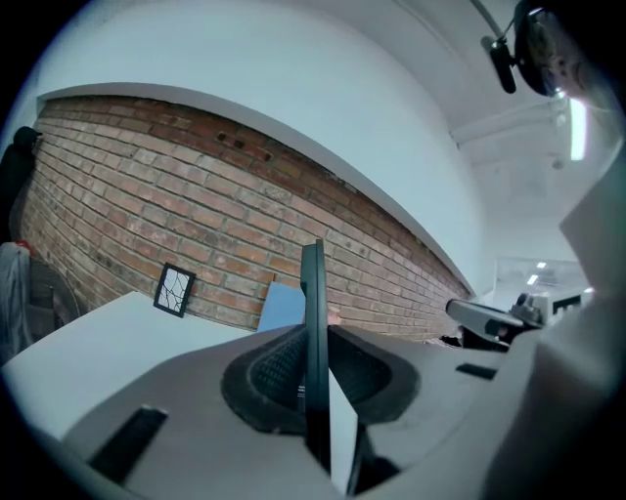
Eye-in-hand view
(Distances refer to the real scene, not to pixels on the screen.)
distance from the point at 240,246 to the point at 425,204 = 89.8 cm.
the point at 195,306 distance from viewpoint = 40.6 cm.
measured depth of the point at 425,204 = 65.7 cm.
